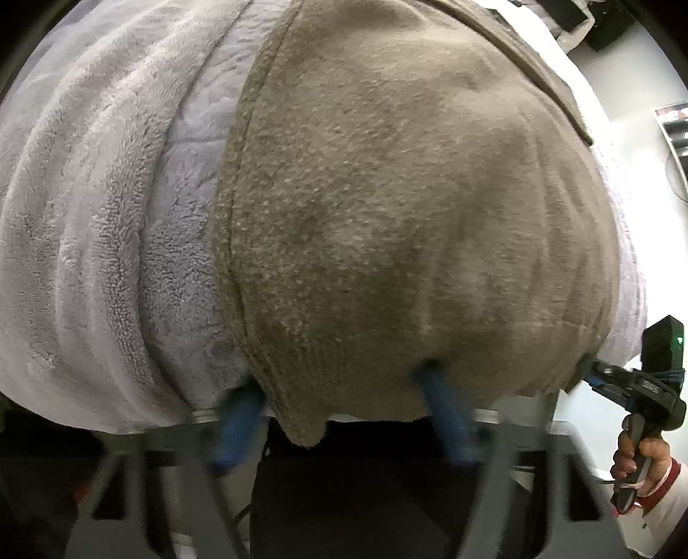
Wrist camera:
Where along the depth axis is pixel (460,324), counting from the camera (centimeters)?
9.2 centimeters
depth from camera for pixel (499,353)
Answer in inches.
3.9 inches
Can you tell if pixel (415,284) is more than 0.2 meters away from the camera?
No
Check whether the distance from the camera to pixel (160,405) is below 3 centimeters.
No
